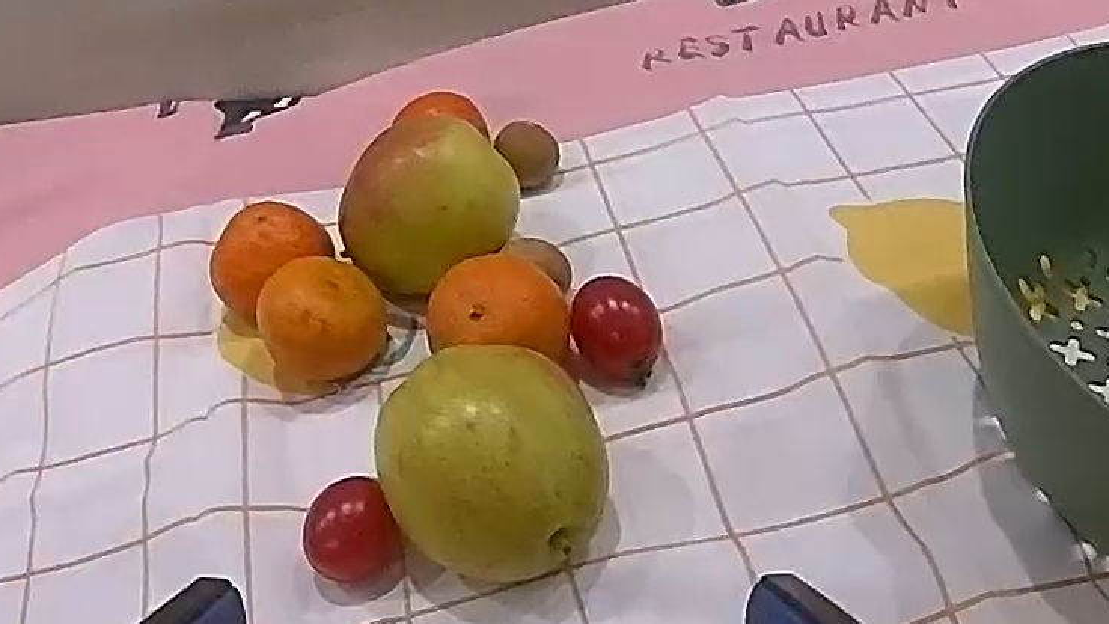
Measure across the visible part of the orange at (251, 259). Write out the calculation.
Physical span ≈ 4.6 cm
Edge pixels: (214, 292), (306, 213)
Span in pixels = √((306 - 214)² + (292 - 213)²) = 121 px
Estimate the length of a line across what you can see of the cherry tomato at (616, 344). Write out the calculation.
Physical span ≈ 3.6 cm
Edge pixels: (616, 276), (616, 385)
Span in pixels = 385 - 276 = 109 px
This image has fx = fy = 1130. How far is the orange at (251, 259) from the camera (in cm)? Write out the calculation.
Depth = focal length × physical span / span in pixels = 1130 × 4.6 / 121 = 43.0 cm
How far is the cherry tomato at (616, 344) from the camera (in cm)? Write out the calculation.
Depth = focal length × physical span / span in pixels = 1130 × 3.6 / 109 = 37.3 cm
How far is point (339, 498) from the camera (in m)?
0.331
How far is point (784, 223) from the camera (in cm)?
40.8
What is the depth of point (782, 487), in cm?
33.1
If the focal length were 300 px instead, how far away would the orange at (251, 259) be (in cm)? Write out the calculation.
Depth = focal length × physical span / span in pixels = 300 × 4.6 / 121 = 11.4 cm
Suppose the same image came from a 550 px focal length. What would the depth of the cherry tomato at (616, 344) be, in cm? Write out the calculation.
Depth = focal length × physical span / span in pixels = 550 × 3.6 / 109 = 18.2 cm
